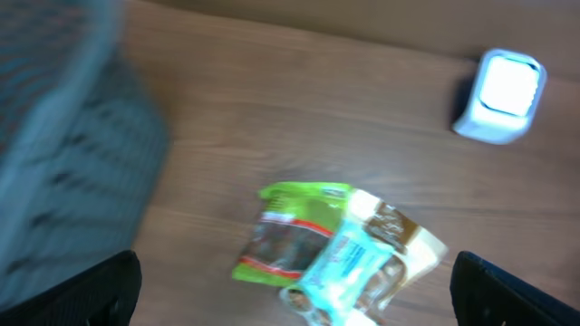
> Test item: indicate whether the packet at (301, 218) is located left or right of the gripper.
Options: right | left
right
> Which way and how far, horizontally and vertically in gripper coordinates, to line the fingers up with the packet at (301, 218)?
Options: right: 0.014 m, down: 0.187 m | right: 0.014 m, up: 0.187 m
right: 0.014 m, down: 0.187 m
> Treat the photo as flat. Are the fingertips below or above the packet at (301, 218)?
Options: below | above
below
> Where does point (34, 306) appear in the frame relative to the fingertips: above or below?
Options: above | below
below
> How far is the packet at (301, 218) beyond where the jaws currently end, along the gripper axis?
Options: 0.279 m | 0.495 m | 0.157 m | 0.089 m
0.279 m
